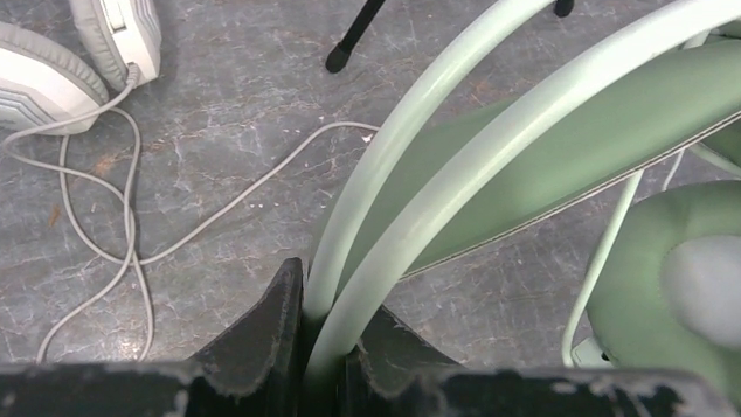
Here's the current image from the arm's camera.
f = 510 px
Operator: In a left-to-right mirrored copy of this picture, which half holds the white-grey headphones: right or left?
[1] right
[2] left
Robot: 1
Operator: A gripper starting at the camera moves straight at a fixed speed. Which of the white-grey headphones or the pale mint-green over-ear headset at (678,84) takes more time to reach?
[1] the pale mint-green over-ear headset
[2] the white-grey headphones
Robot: 2
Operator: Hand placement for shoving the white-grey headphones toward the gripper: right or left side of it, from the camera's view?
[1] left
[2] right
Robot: 1
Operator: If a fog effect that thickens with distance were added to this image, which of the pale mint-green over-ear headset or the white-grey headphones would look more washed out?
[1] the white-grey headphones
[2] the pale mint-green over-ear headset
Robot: 1
